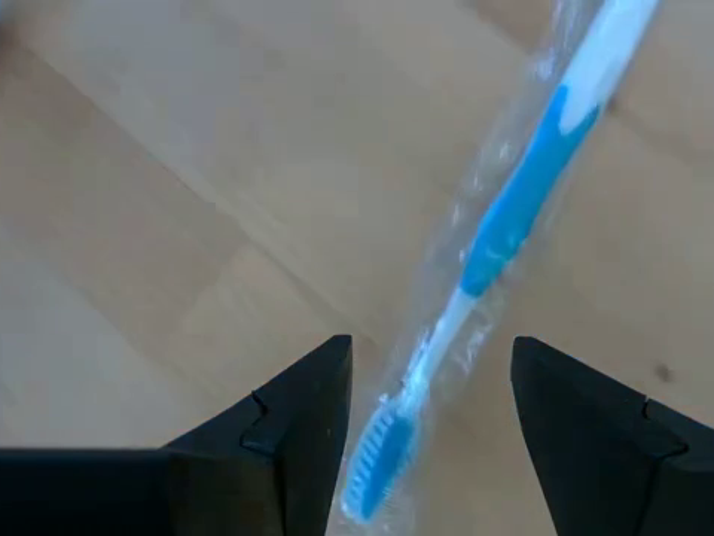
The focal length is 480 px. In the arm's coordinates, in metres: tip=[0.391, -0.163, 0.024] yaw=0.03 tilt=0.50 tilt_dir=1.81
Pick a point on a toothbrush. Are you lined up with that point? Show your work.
Toothbrush: pixel (384, 453)
Going straight down, the gripper lands at: (433, 354)
Offset right in the image ≈ -0.013 m
Offset up in the image ≈ -0.026 m
Image right, in the arm's axes = (cos(yaw), sin(yaw)) = (cos(0.03), sin(0.03)) = (1.000, 0.030)
Image up, in the arm's axes = (-sin(yaw), cos(yaw)) = (-0.030, 1.000)
Move = offset right × image right + offset up × image up = -0.013 × (1.000, 0.030) + (-0.026) × (-0.030, 1.000) = (-0.012, -0.026) m
Target = tip + move = (0.391, -0.163) + (-0.012, -0.026) = (0.379, -0.189) m
Distance to move = √((-0.012)² + (-0.026)²) = 0.029 m
Lined up (within 0.02 m)? 0.029 ≥ 0.02, so no
